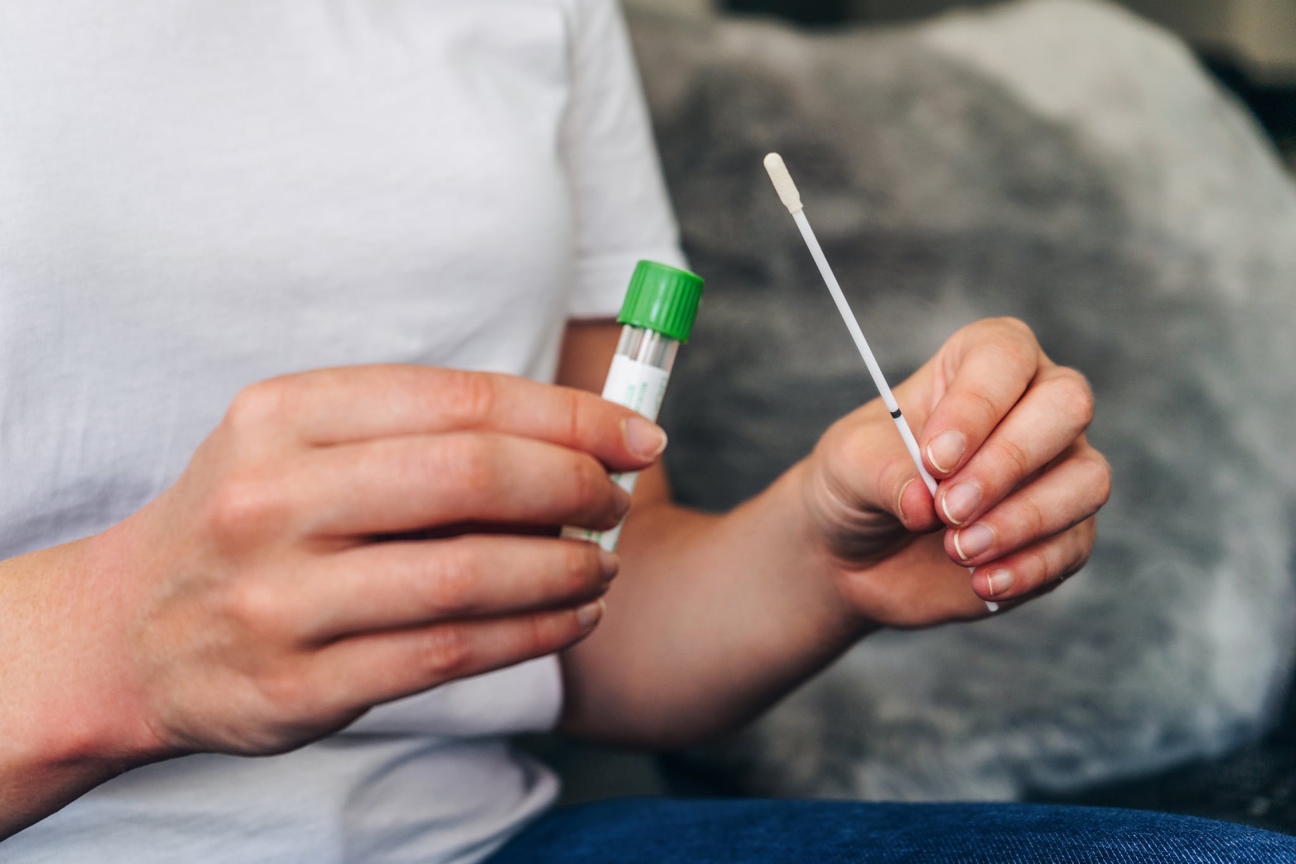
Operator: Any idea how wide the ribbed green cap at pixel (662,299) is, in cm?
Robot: 1.8 cm.
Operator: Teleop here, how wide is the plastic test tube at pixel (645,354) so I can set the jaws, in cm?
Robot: 1.7 cm.
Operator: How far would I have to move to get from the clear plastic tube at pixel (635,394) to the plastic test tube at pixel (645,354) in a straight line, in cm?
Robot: 1.2 cm.
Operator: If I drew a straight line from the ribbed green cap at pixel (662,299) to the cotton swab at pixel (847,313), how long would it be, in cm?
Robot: 5.6 cm.
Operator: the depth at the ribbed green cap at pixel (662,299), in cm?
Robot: 32.8 cm.
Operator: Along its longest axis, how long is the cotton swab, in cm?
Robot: 14.5 cm.
